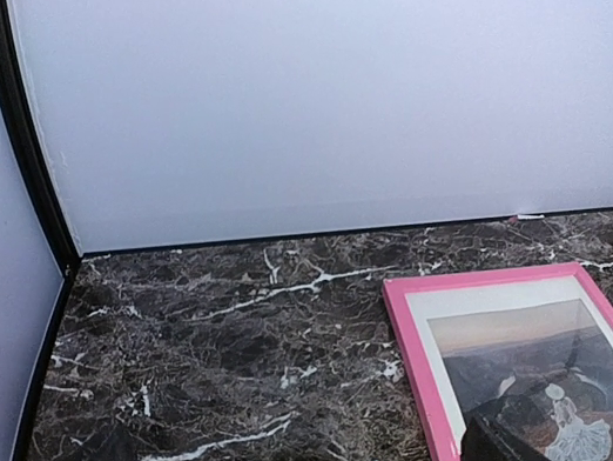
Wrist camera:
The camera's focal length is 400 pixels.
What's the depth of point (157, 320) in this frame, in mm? 460 mm.
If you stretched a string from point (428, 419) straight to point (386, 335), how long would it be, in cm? 12.3 cm.
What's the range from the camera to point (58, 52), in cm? 40.3 cm.
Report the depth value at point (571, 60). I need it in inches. 20.6 in.
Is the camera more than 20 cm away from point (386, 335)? Yep.
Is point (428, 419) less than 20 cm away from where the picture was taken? Nope.
